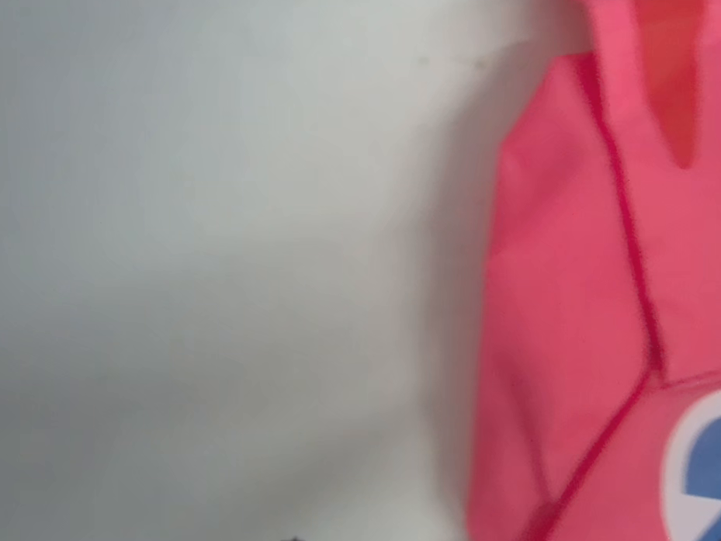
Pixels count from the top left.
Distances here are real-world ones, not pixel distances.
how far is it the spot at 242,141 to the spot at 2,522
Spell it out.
Twelve centimetres

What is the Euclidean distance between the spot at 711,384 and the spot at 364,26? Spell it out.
Fourteen centimetres

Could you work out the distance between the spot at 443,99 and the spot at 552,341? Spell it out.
Eight centimetres

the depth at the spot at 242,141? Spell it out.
Sixteen centimetres

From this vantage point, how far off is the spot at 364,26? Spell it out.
Sixteen centimetres

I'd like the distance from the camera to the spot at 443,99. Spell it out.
Sixteen centimetres

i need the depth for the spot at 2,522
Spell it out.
Seventeen centimetres

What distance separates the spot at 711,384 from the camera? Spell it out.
Fourteen centimetres

